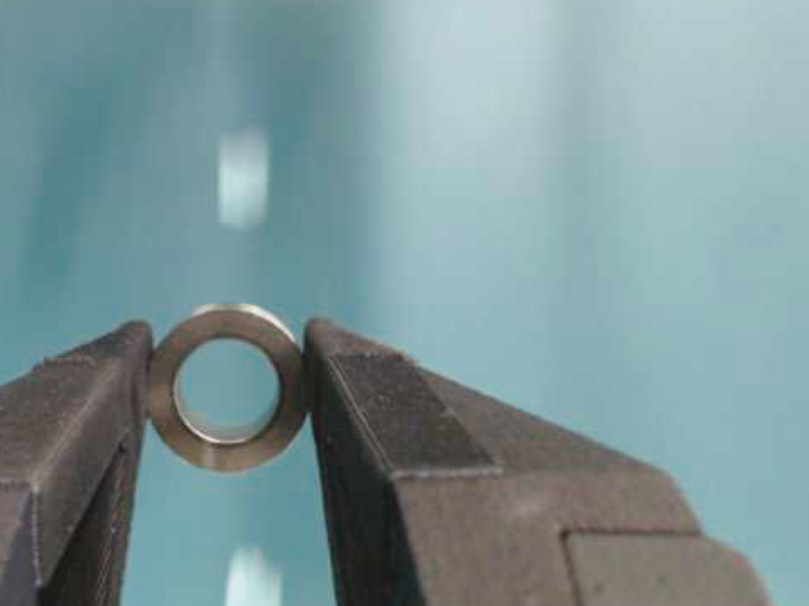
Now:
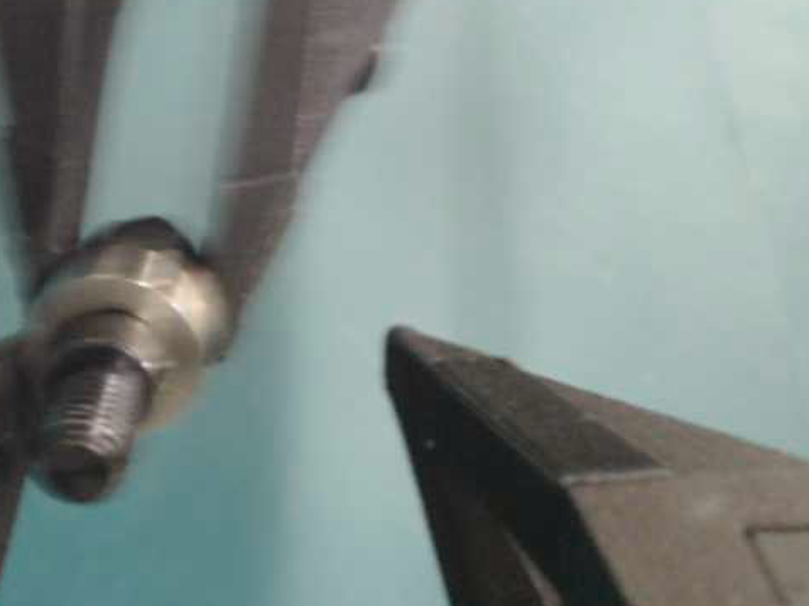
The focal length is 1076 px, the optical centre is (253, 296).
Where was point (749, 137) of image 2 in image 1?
out of view
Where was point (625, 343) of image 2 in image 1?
out of view
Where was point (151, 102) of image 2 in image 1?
out of view
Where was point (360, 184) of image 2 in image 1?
out of view
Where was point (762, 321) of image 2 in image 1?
out of view
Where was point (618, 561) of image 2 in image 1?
on the gripper
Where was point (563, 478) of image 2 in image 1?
on the gripper
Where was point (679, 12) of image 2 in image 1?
out of view
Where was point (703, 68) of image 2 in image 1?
out of view
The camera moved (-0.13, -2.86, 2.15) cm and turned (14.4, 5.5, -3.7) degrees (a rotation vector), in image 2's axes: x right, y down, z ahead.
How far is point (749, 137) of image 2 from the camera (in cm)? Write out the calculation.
Match in image 1: out of view, so can't triangulate
Estimated depth ≈ 35.2 cm
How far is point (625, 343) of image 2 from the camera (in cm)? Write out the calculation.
Match in image 1: out of view, so can't triangulate
Estimated depth ≈ 30.0 cm
